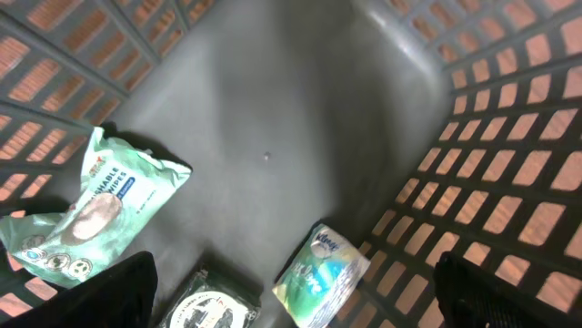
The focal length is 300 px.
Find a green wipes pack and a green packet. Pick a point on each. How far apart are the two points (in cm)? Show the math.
Green wipes pack: at (65, 245), depth ~ 20.2 cm
Green packet: at (215, 304), depth ~ 23.4 cm
Offset across the image ~ 11.0 cm
Depth offset = 23.4 - 20.2 = 3.2 cm
Total distance = sqrt(offset across the image**2 + depth offset**2) = sqrt(11.0**2 + 3.2**2) = 11.5 cm
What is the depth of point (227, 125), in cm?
25.7
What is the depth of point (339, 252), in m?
0.231
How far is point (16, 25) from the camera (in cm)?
12.1
